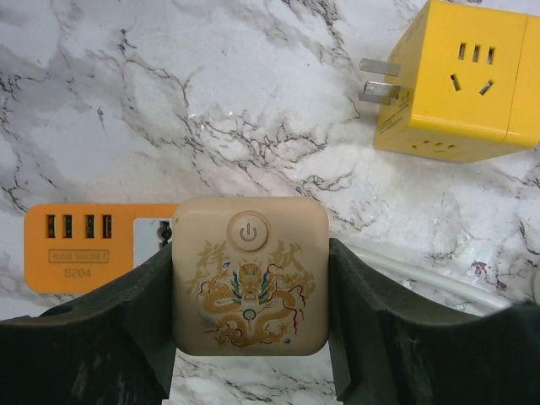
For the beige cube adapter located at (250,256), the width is 5.2 centimeters.
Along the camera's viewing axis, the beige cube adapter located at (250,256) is 11.2 centimeters out.
